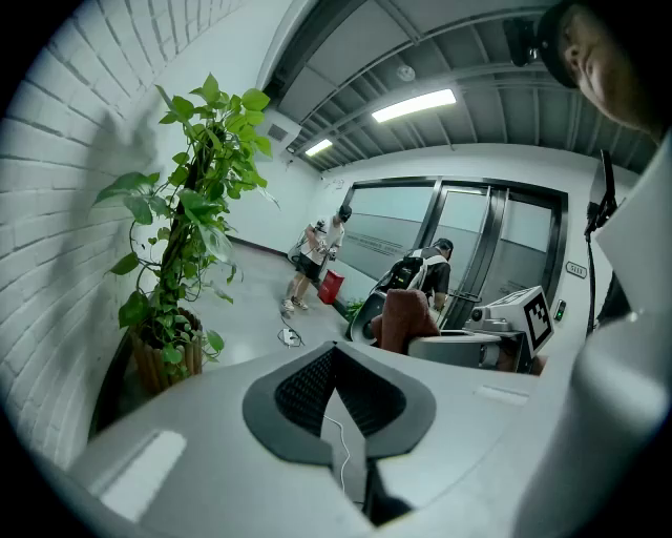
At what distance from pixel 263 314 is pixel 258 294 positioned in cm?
49.0

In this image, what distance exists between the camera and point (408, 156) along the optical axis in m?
2.554

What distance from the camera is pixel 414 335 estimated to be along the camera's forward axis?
0.478 feet

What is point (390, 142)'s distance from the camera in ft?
8.637

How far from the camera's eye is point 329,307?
2.845 meters

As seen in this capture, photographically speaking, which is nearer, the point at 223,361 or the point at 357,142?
the point at 223,361

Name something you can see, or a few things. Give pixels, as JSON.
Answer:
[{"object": "plant", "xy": [184, 243]}]

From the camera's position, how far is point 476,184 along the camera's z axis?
1.593 m

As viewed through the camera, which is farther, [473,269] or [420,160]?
[420,160]

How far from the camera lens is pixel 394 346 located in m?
0.146

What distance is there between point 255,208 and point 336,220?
320.0 cm

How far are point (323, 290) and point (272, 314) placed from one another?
1.307 m

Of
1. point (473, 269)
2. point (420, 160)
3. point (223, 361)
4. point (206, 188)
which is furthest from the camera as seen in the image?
point (420, 160)

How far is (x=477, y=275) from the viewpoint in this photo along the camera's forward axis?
1.481 metres

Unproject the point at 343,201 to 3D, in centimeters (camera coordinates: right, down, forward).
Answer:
(18.1, -150.3, 362.5)

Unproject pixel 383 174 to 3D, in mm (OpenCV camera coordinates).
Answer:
(971, -1829, 2926)

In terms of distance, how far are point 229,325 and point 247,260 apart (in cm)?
222.3

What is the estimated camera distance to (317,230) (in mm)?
2009
